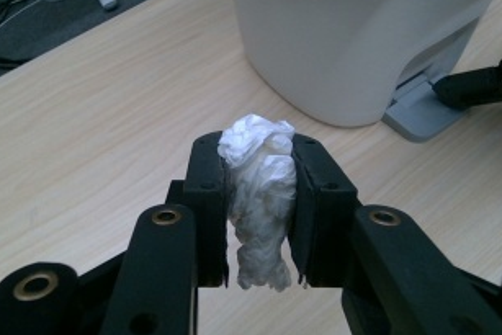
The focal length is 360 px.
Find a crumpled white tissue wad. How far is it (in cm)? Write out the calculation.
Location: (255, 195)
Opposite edges: (256, 116), (256, 285)
Size in pixels = 285 − 116 = 169 px
True size ≈ 4.6 cm
Depth = focal length × true size ÷ size in pixels = 360 × 4.6 ÷ 169 = 9.8 cm
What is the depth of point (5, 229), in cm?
29.5
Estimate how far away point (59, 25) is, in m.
1.595
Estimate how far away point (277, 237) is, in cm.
9.2
